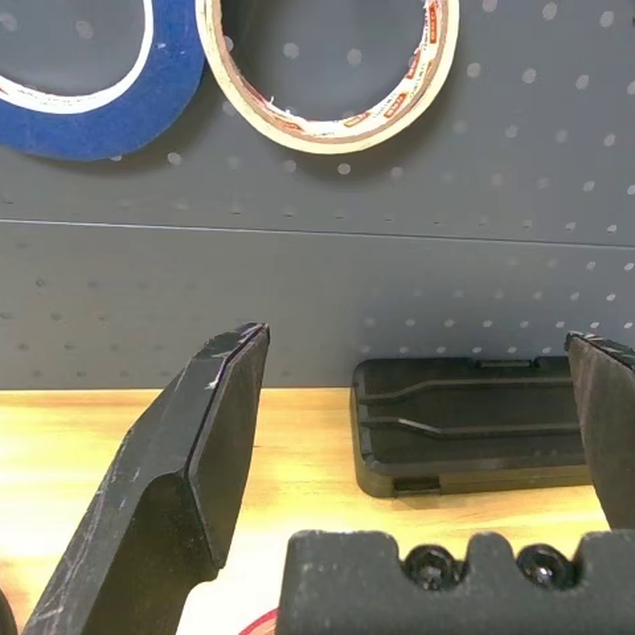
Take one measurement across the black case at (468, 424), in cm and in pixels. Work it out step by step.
Real size ≈ 8.1 cm
Endpoints: (465, 359), (472, 493)
Apparent size = √((472 - 465)² + (493 - 359)²) = 134 px
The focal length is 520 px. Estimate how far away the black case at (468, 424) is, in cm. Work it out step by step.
Depth = focal length · real size / apparent size = 520 · 8.1 / 134 = 31.4 cm
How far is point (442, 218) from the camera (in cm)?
26.2
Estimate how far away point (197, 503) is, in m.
0.078
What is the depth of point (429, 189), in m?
0.250
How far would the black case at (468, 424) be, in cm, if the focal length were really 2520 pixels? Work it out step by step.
Depth = focal length · real size / apparent size = 2520 · 8.1 / 134 = 152.3 cm
